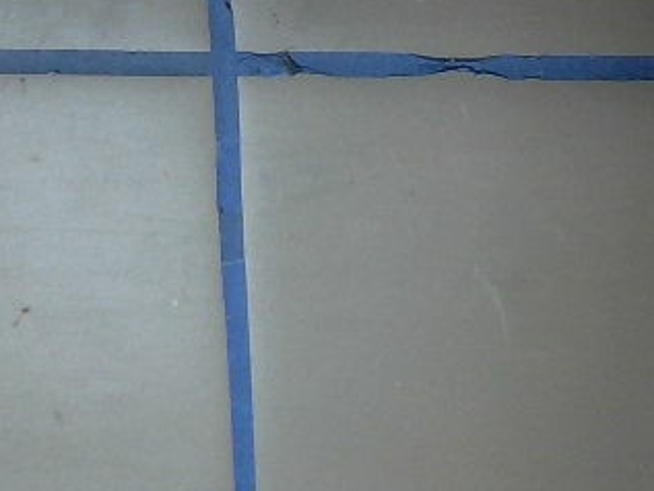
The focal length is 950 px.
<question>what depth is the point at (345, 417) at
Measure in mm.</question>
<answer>~434 millimetres</answer>
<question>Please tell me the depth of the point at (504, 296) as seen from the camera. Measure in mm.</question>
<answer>~400 millimetres</answer>
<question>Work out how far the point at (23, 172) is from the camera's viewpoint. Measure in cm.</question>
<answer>~41.6 centimetres</answer>
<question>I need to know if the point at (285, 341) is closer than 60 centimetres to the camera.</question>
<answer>yes</answer>
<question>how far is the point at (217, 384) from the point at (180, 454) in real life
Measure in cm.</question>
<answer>~4.2 centimetres</answer>
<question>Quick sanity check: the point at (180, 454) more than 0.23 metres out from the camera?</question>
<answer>yes</answer>
